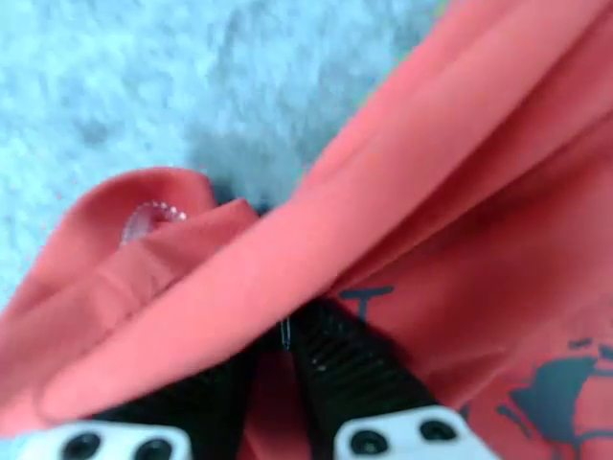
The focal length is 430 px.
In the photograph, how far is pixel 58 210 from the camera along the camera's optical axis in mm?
120

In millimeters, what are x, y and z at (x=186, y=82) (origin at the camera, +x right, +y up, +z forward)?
(-26, 34, 104)

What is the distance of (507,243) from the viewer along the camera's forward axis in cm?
10.4

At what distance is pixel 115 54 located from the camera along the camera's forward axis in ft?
0.335

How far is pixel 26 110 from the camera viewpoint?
0.109 meters

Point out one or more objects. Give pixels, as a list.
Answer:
- red shirt [317,241]

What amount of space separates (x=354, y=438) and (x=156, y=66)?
0.090 metres

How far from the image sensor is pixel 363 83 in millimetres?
102

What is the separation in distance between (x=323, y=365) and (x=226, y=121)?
0.062m

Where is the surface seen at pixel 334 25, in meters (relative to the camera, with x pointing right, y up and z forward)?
(0.009, 0.044, 0.097)

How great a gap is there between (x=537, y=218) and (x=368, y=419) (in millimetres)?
60

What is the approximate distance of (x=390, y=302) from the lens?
11.3 centimetres

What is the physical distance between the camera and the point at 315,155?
11.0 cm

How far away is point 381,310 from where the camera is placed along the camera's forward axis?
0.372ft

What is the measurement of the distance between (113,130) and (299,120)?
4.7 cm

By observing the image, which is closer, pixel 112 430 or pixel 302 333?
pixel 112 430

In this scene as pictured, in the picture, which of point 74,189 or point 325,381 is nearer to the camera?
point 325,381
